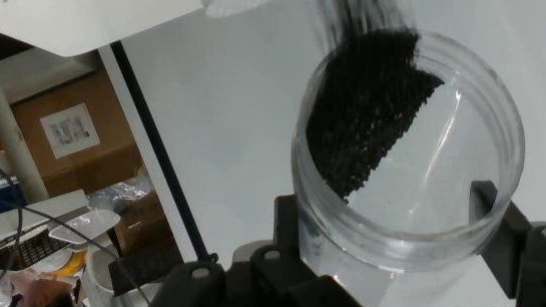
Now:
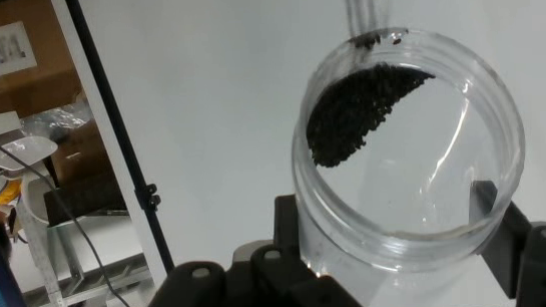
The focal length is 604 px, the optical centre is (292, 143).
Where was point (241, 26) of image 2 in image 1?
[290, 92]
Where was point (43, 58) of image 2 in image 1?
[106, 136]
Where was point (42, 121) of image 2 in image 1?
[106, 195]
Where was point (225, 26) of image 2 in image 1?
[275, 94]
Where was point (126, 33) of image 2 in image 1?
[182, 108]
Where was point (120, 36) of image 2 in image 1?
[176, 111]
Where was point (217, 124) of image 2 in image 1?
[273, 189]
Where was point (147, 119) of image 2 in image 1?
[205, 188]
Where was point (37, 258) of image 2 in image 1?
out of view
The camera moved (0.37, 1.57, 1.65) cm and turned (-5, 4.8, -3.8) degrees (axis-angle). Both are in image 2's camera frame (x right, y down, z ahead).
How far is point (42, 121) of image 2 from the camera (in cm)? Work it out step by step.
In image 1: (106, 195)
Lens distortion: small
With the camera's turn undone = (106, 195) rotated by (5, -4.8, 3.8) degrees = (48, 128)
Shift in y = 128 - 121 = 7 px, too small to triangulate
Depth by eye ≈ 133.2 cm
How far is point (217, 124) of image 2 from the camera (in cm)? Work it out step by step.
In image 1: (273, 189)
Lens distortion: small
With the camera's turn undone = (273, 189) rotated by (5, -4.8, 3.8) degrees = (221, 133)
Shift in y = 133 - 124 = 9 px, too small to triangulate
Depth by eye ≈ 111.0 cm
